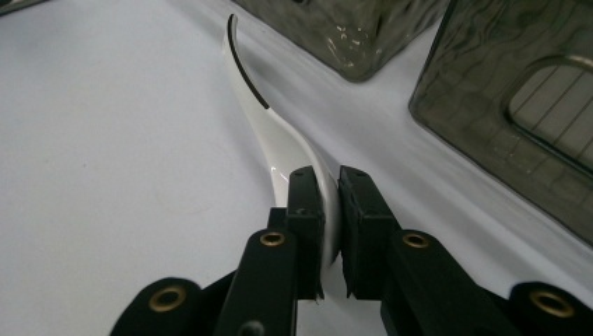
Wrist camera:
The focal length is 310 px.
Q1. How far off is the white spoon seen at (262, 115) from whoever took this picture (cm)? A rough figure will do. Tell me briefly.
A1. In camera coordinates, the white spoon seen at (262, 115) has a depth of 13 centimeters.

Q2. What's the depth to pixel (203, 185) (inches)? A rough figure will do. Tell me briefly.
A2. Pixel (203, 185) lies at roughly 6 inches from the camera.

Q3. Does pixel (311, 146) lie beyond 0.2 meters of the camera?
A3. no

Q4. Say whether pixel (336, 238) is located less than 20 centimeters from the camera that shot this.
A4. yes

